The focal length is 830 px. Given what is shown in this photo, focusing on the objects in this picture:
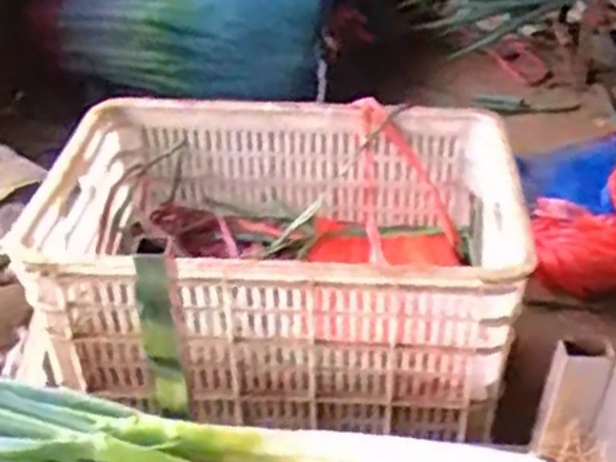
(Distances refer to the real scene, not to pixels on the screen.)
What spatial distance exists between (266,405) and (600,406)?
390mm

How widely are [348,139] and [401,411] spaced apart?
0.34 meters

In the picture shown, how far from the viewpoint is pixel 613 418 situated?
0.63m

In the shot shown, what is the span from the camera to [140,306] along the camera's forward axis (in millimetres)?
825

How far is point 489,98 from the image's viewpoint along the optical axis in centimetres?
169.5

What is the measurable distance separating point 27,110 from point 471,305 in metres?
1.21

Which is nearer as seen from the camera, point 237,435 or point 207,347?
point 237,435

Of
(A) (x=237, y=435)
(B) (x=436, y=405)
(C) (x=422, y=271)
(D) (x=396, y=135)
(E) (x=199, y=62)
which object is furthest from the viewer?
(E) (x=199, y=62)

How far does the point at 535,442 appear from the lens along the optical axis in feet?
2.23

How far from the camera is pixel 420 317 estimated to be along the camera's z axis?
0.82 meters

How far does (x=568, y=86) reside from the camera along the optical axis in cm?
168.1

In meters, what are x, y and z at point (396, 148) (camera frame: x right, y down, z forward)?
(0.110, -0.103, 1.037)

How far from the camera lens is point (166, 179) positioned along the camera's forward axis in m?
1.09

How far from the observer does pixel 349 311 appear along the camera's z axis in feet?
2.67

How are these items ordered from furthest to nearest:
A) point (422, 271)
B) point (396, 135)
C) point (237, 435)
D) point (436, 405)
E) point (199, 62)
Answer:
point (199, 62), point (396, 135), point (436, 405), point (422, 271), point (237, 435)

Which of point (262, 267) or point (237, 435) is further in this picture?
point (262, 267)

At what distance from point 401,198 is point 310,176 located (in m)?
0.12

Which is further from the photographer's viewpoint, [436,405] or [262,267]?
[436,405]

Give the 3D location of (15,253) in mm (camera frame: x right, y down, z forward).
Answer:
(-288, 22, 830)

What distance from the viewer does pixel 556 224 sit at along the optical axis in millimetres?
1235

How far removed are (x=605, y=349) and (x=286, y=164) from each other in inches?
21.49

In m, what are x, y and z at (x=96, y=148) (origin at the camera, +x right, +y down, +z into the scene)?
(-0.255, -0.099, 1.024)

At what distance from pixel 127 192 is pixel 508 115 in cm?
86.2
